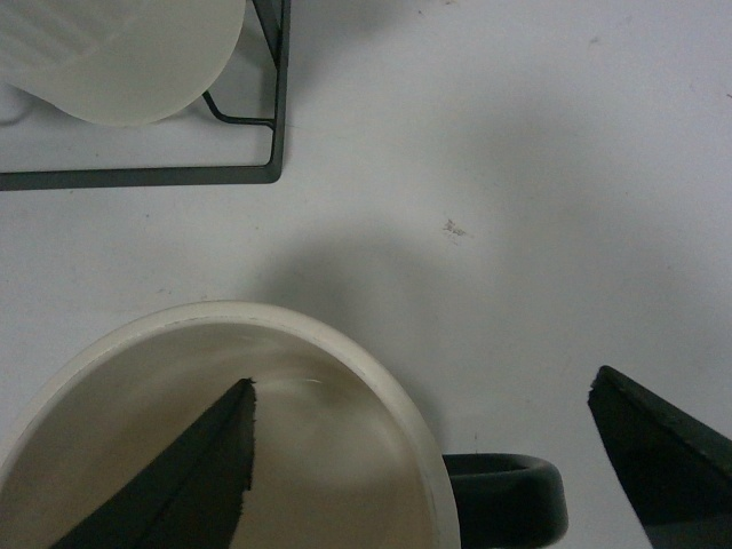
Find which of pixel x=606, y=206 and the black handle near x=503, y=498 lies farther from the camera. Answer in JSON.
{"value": "pixel x=606, y=206"}
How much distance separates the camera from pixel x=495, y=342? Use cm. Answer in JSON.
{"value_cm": 17.8}
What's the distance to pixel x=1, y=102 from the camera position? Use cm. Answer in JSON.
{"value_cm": 21.0}
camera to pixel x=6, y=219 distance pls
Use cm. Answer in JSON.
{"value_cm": 20.3}
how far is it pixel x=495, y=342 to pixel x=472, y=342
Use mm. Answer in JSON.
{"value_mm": 9}
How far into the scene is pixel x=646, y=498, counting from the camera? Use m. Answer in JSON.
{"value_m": 0.083}
